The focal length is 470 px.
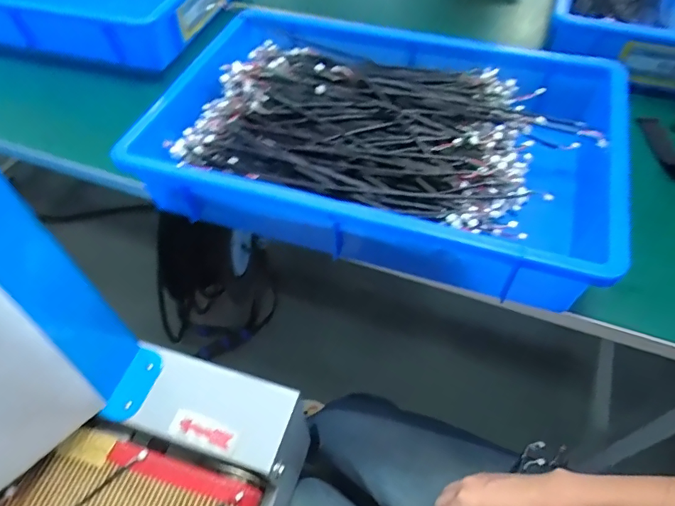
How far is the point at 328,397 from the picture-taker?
4.075ft

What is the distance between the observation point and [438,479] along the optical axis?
0.537 metres

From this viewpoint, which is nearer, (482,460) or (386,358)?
(482,460)

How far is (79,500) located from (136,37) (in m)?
0.548

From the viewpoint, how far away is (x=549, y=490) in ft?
1.391

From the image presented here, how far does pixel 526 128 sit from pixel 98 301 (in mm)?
439

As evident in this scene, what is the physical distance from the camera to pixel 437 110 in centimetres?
46.5

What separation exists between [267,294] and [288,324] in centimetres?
10.5

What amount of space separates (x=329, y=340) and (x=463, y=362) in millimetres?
333

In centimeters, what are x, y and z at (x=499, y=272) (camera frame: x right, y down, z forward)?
(12.8, 1.6, 36.9)

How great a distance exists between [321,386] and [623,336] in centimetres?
93.6

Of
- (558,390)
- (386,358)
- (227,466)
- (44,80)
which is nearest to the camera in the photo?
(227,466)

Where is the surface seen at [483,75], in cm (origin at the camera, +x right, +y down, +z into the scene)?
(15.2, -18.5, 49.9)

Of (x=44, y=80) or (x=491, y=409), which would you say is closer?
(x=44, y=80)

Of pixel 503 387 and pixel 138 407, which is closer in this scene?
pixel 138 407

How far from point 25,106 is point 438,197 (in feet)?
2.843

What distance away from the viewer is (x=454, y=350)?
106.6 cm

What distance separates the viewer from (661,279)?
411mm

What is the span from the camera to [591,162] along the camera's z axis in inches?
19.58

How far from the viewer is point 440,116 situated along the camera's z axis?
0.459 meters

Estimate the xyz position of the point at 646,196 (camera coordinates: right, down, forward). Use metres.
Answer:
(0.310, -0.056, 0.478)

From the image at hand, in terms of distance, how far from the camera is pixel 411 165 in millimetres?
426

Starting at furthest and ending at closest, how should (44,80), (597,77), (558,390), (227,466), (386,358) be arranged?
(386,358) > (558,390) > (44,80) > (597,77) > (227,466)
